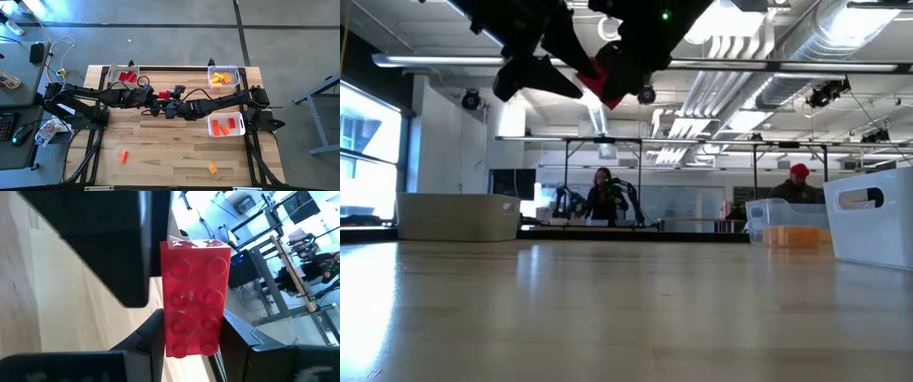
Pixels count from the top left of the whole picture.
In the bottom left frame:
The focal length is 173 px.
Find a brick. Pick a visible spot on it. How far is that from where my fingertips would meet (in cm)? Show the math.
Where the fingertips would meet: at (190, 316), depth ~ 10.9 cm
Brick: at (195, 297), depth ~ 8.6 cm
Forward = object depth - fingertip depth = 8.6 - 10.9 = -2.3 cm
Right of the fingertips ~ 0.0 cm
Down from the fingertips ~ -1.4 cm
Straight-line distance = sqrt(forward**2 + right**2 + down**2) = sqrt((-2.3)**2 + 0.0**2 + (-1.4)**2) = 2.7 cm
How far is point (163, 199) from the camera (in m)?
0.076
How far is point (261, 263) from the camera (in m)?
2.710
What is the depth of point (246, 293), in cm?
320.3
